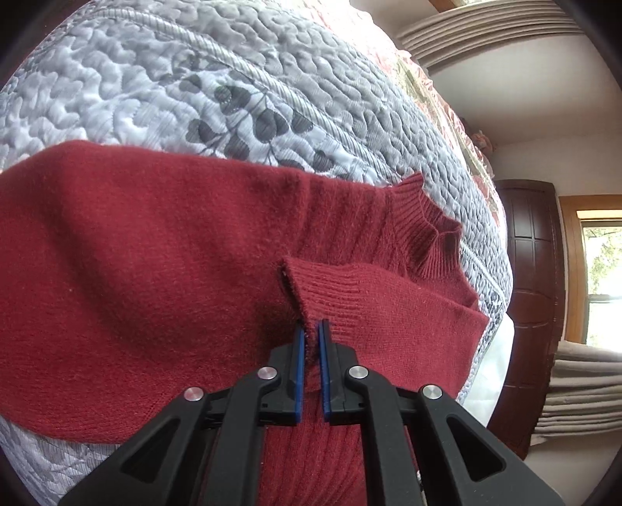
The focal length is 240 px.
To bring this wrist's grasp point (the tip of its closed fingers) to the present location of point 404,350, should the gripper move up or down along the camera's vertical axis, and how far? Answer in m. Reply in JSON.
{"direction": "down", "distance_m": 0.064}

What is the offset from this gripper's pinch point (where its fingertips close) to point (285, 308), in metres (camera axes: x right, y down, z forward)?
(-0.018, -0.005, 0.031)

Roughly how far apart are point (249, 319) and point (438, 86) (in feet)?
6.139

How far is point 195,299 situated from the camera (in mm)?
124

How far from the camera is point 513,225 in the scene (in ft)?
3.618

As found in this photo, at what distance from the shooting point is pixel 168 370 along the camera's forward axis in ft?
0.358

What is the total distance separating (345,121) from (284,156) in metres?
0.076

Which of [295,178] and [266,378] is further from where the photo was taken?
[295,178]

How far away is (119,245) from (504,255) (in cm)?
63.7

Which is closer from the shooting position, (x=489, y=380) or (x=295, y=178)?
(x=295, y=178)

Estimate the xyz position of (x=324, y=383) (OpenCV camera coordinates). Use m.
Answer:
(0.005, 0.043, 0.077)

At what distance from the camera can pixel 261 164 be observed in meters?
0.158

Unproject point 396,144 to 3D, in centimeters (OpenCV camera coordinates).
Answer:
(9.4, -13.2, 22.6)

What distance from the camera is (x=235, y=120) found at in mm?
143

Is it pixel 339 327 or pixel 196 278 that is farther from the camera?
pixel 339 327

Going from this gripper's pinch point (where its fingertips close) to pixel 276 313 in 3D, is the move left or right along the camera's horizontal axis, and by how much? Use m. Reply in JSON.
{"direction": "left", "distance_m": 0.023}

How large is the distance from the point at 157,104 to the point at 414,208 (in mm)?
257

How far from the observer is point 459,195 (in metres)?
0.289

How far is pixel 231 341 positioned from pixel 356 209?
140 mm

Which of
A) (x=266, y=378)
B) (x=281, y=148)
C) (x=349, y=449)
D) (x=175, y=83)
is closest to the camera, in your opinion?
(x=266, y=378)

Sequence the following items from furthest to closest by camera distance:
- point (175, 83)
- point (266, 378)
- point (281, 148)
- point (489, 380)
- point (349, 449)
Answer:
point (489, 380)
point (349, 449)
point (281, 148)
point (175, 83)
point (266, 378)

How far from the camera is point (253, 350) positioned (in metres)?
0.146

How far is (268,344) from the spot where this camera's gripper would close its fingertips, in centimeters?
4.1

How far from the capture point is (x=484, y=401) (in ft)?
1.851

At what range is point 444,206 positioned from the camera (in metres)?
0.277

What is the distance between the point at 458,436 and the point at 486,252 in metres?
0.419

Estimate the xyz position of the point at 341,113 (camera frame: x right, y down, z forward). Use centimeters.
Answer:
(2.8, -14.2, 19.1)
